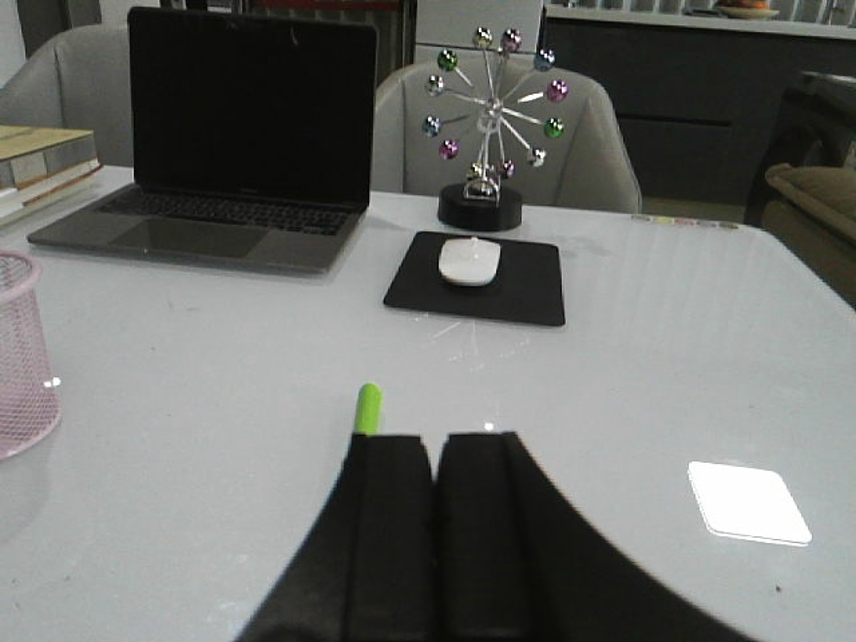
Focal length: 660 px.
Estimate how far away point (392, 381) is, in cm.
48.0
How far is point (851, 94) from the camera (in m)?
1.722
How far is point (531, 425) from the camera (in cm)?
44.2
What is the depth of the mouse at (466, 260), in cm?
63.8
